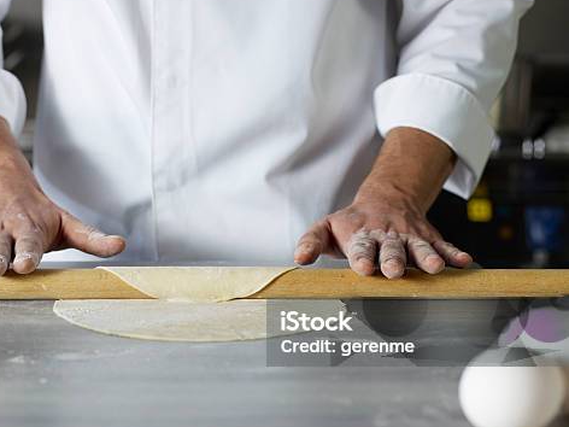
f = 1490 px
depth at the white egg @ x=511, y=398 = 854mm
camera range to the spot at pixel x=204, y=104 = 1268mm
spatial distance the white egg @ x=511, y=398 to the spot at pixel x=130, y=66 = 541mm
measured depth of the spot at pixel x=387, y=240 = 1128mm
